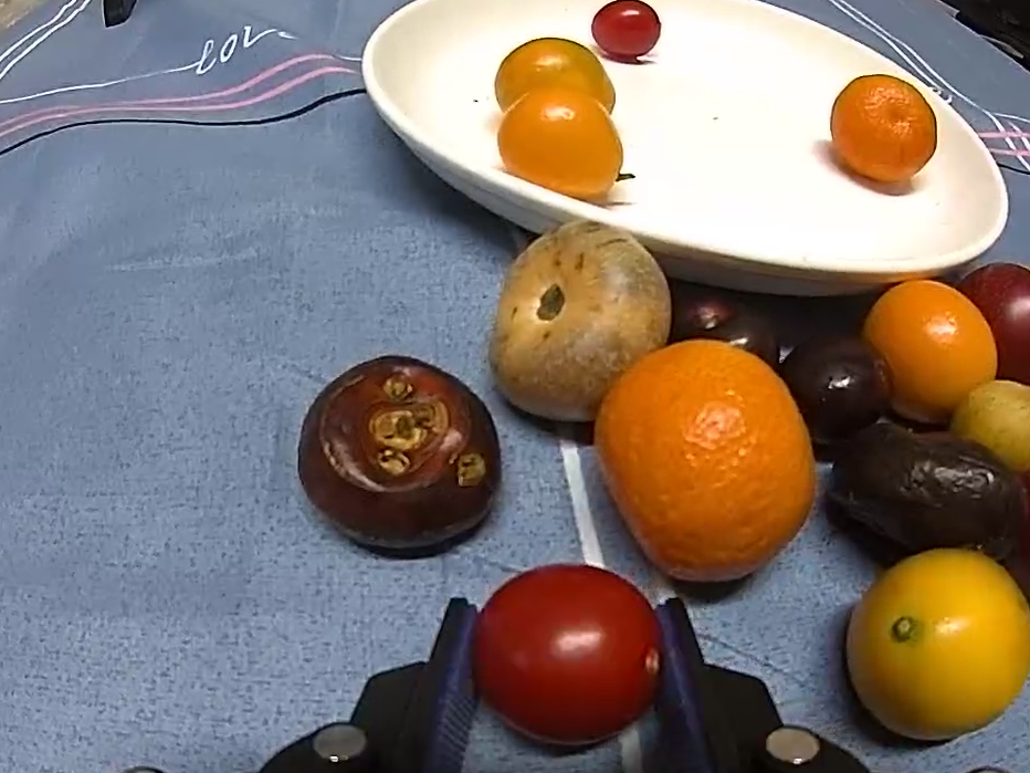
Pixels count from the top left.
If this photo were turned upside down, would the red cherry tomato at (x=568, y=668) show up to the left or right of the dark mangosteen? left
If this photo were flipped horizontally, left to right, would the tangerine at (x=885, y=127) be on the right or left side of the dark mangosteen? left
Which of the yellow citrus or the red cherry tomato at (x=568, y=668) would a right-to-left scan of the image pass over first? the yellow citrus
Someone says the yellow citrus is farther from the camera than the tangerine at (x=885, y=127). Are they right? no
